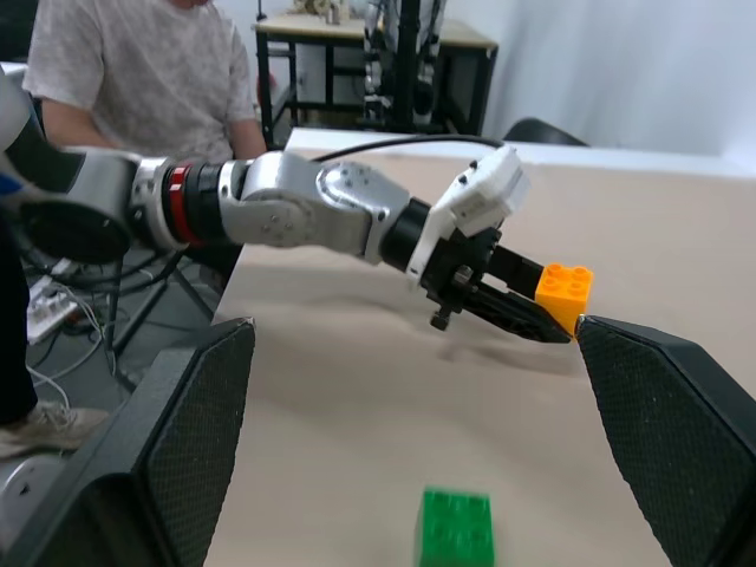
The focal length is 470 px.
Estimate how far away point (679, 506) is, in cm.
7.0
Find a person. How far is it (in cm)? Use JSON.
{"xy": [152, 72], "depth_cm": 95.2}
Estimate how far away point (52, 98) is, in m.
0.89
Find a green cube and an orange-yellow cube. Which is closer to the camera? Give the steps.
Green cube: pixel (456, 529), depth ≈ 19.5 cm
Orange-yellow cube: pixel (565, 292), depth ≈ 32.1 cm
Comparison: 19.5 < 32.1
Answer: green cube
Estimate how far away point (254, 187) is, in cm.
31.2
